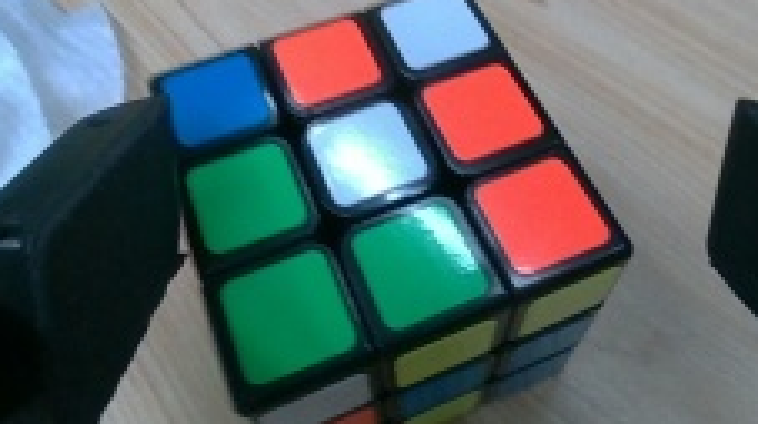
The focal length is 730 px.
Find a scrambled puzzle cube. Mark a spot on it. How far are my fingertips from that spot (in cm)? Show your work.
Where the fingertips would meet: pixel (430, 152), depth ≈ 11.2 cm
Scrambled puzzle cube: pixel (412, 245), depth ≈ 8.7 cm
Ahead = object depth - fingertip depth = 8.7 - 11.2 = -2.5 cm
Right of the fingertips ≈ -0.4 cm
Down from the fingertips ≈ 1.0 cm
Distance = √(ahead² + right² + down²) = √((-2.5)² + (-0.4)² + 1.0²) = 2.7 cm
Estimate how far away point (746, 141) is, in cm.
9.1
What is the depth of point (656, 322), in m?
0.146
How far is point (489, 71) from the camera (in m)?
0.100
